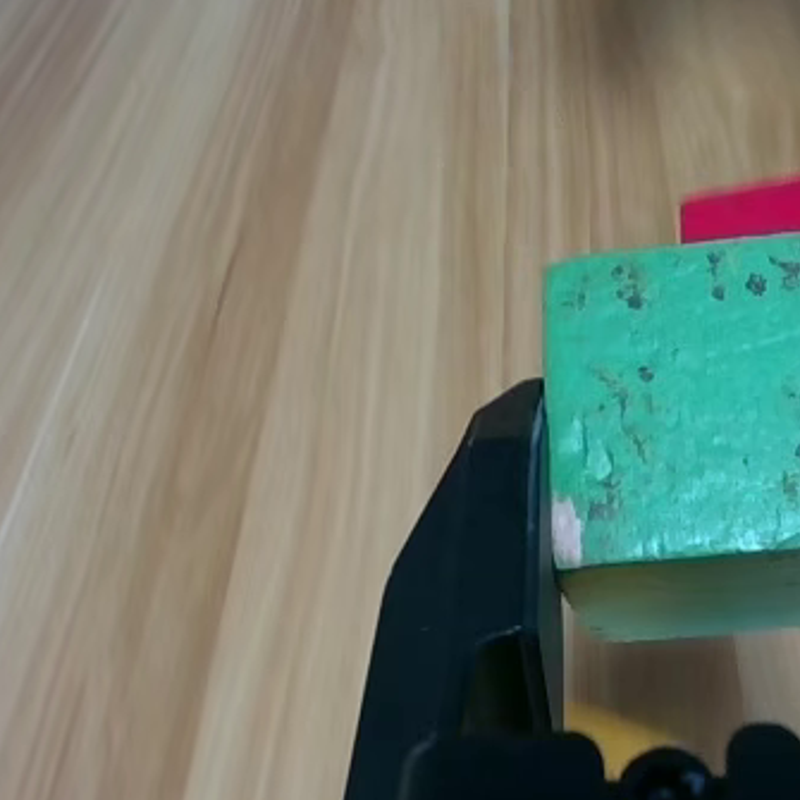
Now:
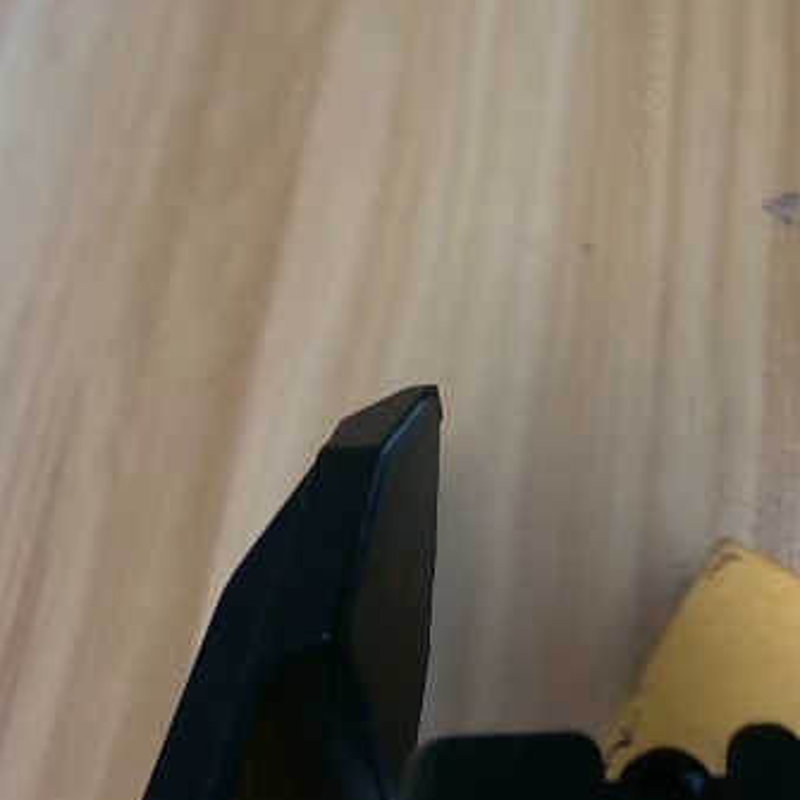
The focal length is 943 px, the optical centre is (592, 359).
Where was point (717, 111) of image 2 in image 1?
hidden
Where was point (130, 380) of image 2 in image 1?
[119, 677]
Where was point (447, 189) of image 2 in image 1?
[351, 502]
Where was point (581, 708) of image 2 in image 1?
out of view
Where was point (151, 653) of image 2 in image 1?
out of view
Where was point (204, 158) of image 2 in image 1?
[176, 505]
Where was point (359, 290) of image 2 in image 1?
[289, 583]
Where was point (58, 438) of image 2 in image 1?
[63, 730]
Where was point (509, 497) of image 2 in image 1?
hidden
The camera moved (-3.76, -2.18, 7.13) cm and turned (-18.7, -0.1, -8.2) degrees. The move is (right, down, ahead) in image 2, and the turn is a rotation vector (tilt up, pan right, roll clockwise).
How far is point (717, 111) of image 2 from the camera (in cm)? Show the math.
Match in image 1: hidden, so can't triangulate
Estimated depth ≈ 18.9 cm
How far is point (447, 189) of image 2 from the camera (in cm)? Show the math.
Match in image 1: (351, 502)
Lens distortion: small
Without the rotation = (351, 502) rotated by (18.7, 0.1, 8.2) degrees = (355, 156)
Disparity in x = 355 − 447 = -92 px
Pixels from centre = 355 − 592 = -237 px
Depth = (focal length × move right − pixels from centre × move ahead) ÷ disparity = (943 × (-3.76) − (-237) × 7.13) ÷ (-92) = (-3545.68 − (-1689.81)) ÷ (-92) = -1855.87 ÷ (-92) = 20.2 cm
